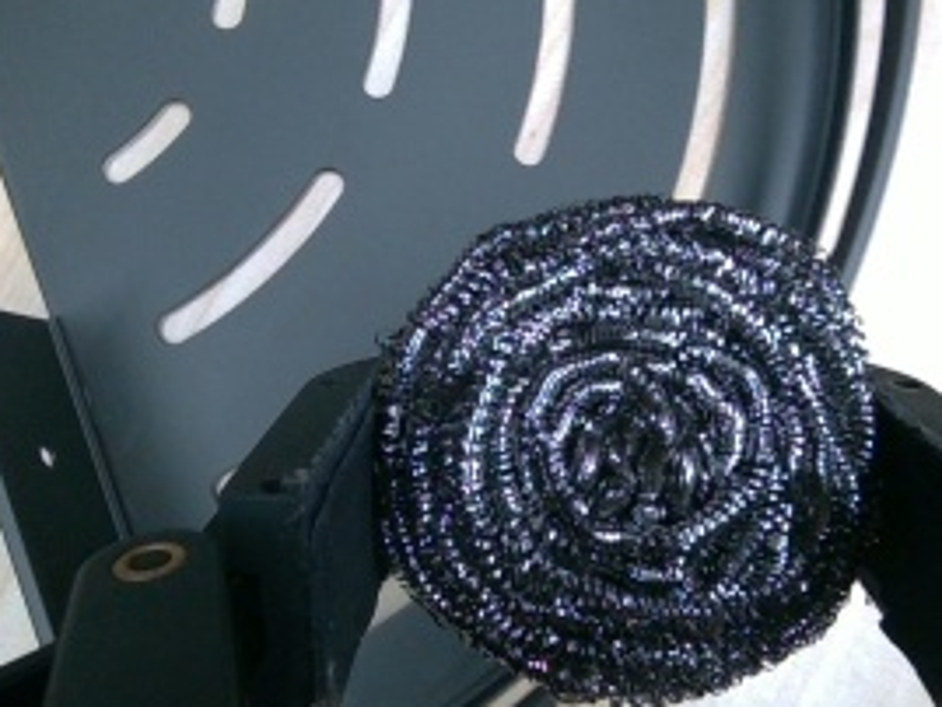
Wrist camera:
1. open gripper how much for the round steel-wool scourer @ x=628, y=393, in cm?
Approximately 5.3cm.
